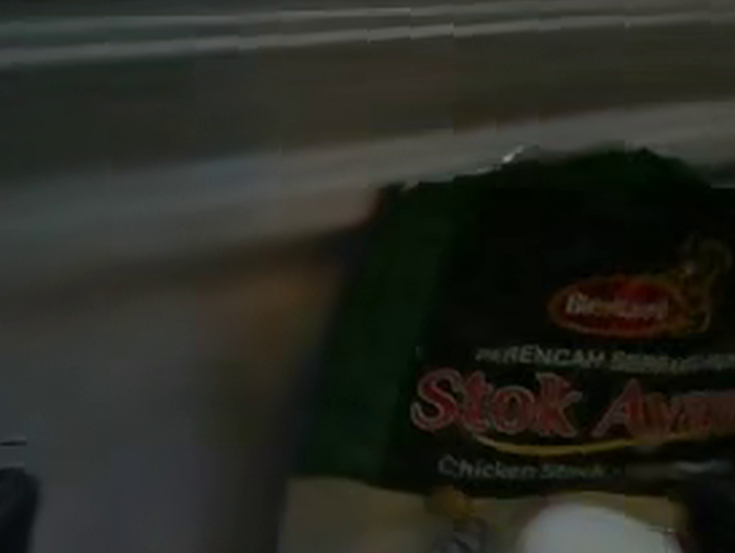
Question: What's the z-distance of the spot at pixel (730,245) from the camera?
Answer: 27.7 cm

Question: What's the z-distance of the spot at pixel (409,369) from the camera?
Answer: 26.4 cm

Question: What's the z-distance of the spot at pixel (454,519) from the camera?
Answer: 28.9 cm

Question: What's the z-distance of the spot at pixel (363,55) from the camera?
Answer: 22.7 cm

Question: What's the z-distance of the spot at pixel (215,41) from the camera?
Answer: 20.8 cm

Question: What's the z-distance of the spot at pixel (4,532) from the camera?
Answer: 9.2 cm

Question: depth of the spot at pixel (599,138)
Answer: 27.5 cm

